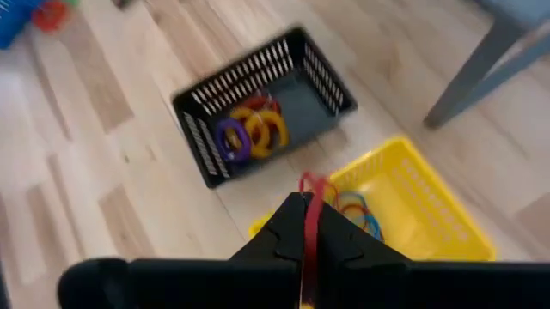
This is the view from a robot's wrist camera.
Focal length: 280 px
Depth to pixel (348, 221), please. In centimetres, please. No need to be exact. Estimated at 8 cm.
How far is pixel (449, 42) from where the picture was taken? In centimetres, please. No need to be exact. It's roughly 30 cm from the lens.
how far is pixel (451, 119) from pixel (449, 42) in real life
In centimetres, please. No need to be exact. I get 9 cm.
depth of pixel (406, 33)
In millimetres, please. About 316 mm from the camera.
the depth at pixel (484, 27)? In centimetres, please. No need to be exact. I'd estimate 30 cm.
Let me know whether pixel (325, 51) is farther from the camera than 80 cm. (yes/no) No.
